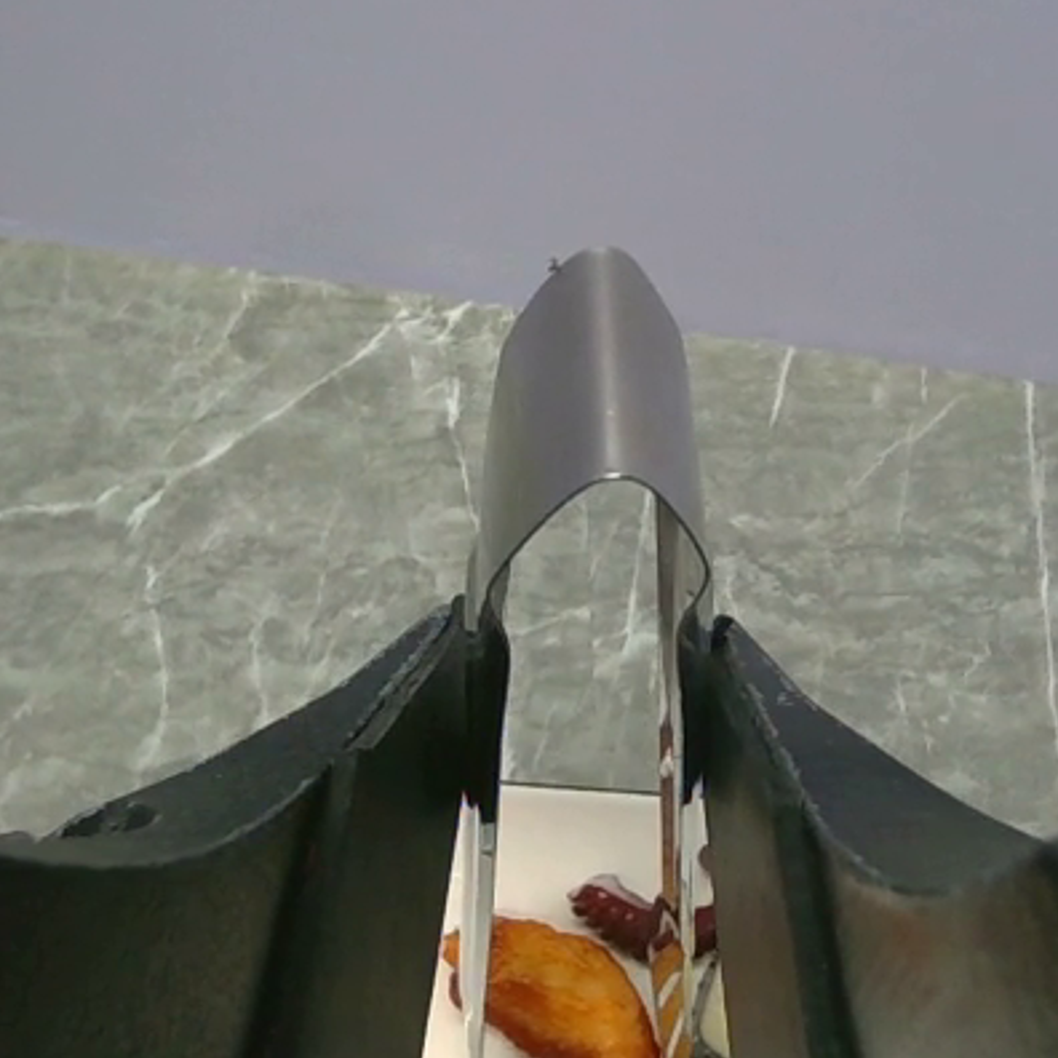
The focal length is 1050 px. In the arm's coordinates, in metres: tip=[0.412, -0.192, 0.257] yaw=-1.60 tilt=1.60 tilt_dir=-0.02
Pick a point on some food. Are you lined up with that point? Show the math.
Food: pixel (562, 997)
Going straight down, the gripper lands at: (585, 633)
Offset right in the picture ≈ 0.042 m, after correcting for the viewing angle (in raw pixels, the point is left of the landing spot)
Offset up in the picture ≈ 0.011 m, after correcting for the viewing angle (in raw pixels, the point is below the landing spot)
Picture right, in the arm's axes = (cos(yaw), sin(yaw)) = (cos(-1.60), sin(-1.60)) = (-0.029, -1.000)
Picture up, in the arm's axes = (-sin(yaw), cos(yaw)) = (1.000, -0.029)
Move = offset right × picture right + offset up × picture up = 0.042 × (-0.029, -1.000) + 0.011 × (1.000, -0.029) = (0.010, -0.042) m
Goal = tip + move = (0.412, -0.192) + (0.010, -0.042) = (0.422, -0.234) m
Distance to move = √(0.010² + (-0.042)²) = 0.043 m
Lined up (within 0.02 m)? 0.043 ≥ 0.02, so no
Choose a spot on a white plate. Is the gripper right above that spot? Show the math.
White plate: pixel (562, 837)
Going straight down, the gripper lands at: (585, 633)
Offset right in the picture ≈ 0.040 m, after correcting for the viewing angle (in raw pixels, the point is left of the landing spot)
Offset up in the picture ≈ 0.066 m, after correcting for the viewing angle (in raw pixels, the point is below the landing spot)
Picture right, in the arm's axes = (cos(yaw), sin(yaw)) = (cos(-1.60), sin(-1.60)) = (-0.029, -1.000)
Picture up, in the arm's axes = (-sin(yaw), cos(yaw)) = (1.000, -0.029)
Move = offset right × picture right + offset up × picture up = 0.040 × (-0.029, -1.000) + 0.066 × (1.000, -0.029) = (0.065, -0.042) m
Goal = tip + move = (0.412, -0.192) + (0.065, -0.042) = (0.477, -0.234) m
Distance to move = √(0.065² + (-0.042)²) = 0.077 m
Lined up (within 0.02 m)? 0.077 ≥ 0.02, so no
